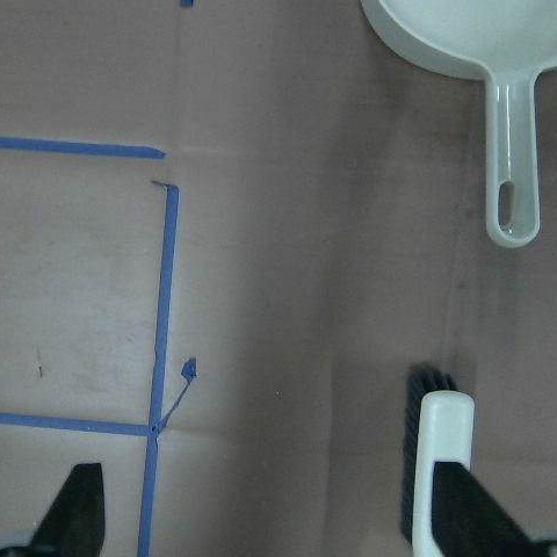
The handle at pixel (512, 185) closer than 70 centimetres to the fingertips?
Yes
How much up or down, in end-effector terms, separates the jaws' aim from the white dustpan? In cm, please.
That's 21.7 centimetres up, gripper frame.
Sideways distance, fingertips to the white dustpan? In cm, please.
Probably 20.4 centimetres to the right.
If we only count the gripper's forward direction, how far is the white dustpan from the fingertips? In cm, please.
About 30.1 centimetres along the axis.
